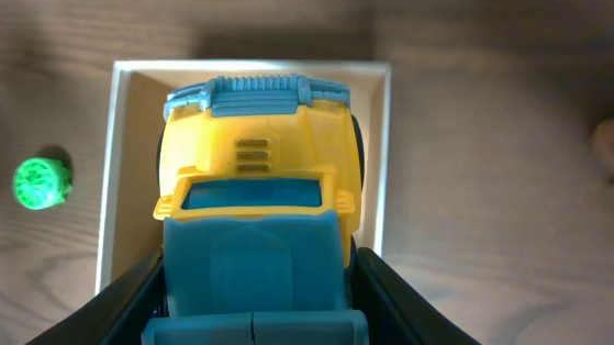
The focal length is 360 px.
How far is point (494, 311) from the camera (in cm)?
28.1
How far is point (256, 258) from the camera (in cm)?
7.4
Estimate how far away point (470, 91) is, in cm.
29.3
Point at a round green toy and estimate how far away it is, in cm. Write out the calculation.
Pixel: (41, 178)
Endpoints: (13, 183), (68, 183)
Size in pixels = 68 - 13 = 55 px
Real size ~ 5.4 cm
Distance from the camera = focal length * real size / size in pixels = 360 * 5.4 / 55 = 35.3 cm
